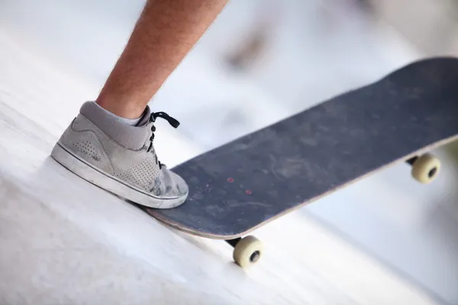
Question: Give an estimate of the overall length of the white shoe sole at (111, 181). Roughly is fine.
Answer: 0.3m.

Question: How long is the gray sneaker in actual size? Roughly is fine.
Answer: 0.3m.

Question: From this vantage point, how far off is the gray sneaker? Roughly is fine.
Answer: 1.5m.

